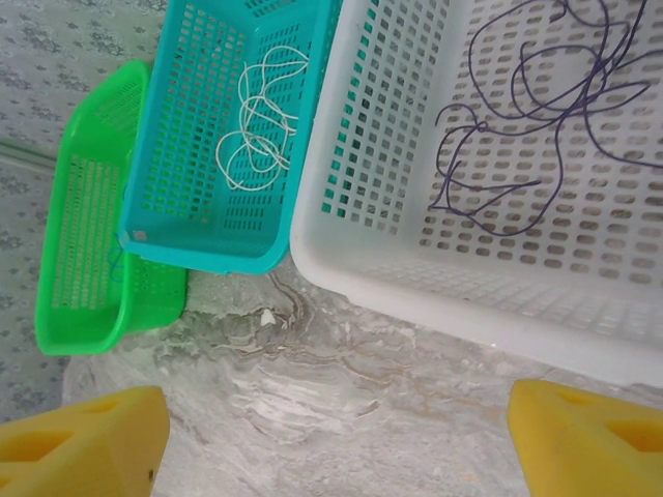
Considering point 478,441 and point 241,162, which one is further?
point 241,162

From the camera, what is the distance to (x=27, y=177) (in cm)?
81.3

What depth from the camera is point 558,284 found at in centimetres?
26.9

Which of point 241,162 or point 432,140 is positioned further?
point 241,162

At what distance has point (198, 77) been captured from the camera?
1.591 ft

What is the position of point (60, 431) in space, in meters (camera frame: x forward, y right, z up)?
(0.071, -0.049, -0.033)

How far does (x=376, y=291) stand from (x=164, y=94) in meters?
0.373

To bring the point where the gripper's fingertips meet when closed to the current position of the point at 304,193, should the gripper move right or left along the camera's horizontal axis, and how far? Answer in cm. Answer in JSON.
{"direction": "left", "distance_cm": 2.1}

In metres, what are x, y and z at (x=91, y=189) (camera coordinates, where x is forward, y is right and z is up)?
(0.650, -0.390, 0.096)

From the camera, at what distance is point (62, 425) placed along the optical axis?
2.86 inches

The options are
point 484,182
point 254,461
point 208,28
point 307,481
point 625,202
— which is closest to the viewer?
point 625,202

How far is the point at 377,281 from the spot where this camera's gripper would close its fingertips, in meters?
0.147

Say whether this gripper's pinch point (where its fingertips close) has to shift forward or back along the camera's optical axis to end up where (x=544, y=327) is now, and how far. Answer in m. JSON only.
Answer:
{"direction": "forward", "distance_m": 0.085}

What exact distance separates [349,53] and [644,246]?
227 millimetres

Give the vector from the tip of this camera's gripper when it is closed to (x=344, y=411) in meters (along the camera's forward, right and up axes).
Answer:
(0.260, 0.009, -0.107)

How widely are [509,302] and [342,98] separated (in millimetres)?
175

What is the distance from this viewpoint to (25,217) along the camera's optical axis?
79.1cm

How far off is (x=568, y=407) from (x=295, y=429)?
348mm

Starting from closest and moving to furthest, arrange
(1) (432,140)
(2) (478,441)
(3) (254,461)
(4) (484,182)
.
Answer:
(2) (478,441) < (4) (484,182) < (1) (432,140) < (3) (254,461)

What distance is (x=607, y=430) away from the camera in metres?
0.068

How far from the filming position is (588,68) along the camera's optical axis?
27.4 centimetres

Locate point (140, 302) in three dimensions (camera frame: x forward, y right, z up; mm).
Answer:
(451, -216, -60)

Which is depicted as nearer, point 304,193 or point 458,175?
point 304,193

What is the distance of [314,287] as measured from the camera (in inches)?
15.70

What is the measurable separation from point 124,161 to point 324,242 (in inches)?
21.87

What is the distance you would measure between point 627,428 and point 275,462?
0.380m

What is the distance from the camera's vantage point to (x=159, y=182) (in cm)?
45.9
